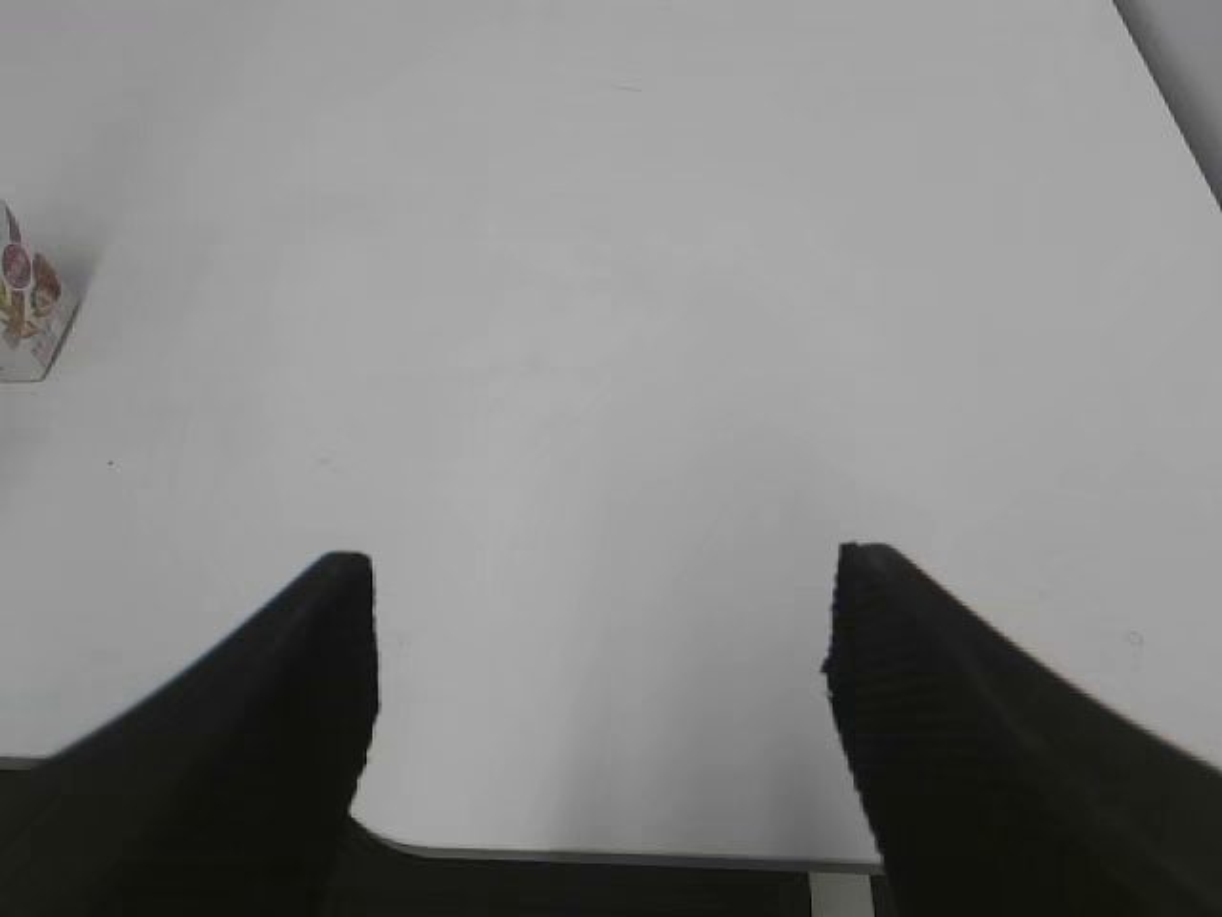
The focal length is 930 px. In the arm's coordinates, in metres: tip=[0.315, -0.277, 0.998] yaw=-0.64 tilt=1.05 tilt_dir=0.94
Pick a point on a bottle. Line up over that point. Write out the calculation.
Bottle: pixel (31, 312)
Where the gripper would land: (612, 910)
Offset right in the picture ~ -0.245 m
Offset up in the picture ~ 0.230 m
Picture right, in the arm's axes = (cos(yaw), sin(yaw)) = (cos(-0.64), sin(-0.64)) = (0.802, -0.597)
Picture up, in the arm's axes = (-sin(yaw), cos(yaw)) = (0.597, 0.802)
Move = offset right * picture right + offset up * picture up = -0.245 * (0.802, -0.597) + 0.230 * (0.597, 0.802) = (-0.059, 0.331) m
Goal = tip + move = (0.315, -0.277) + (-0.059, 0.331) = (0.256, 0.054) m
Length of the move = sqrt((-0.059)**2 + 0.331**2) = 0.336 m
Lined up before moving (within 0.02 m)? 0.336 >= 0.02, so no
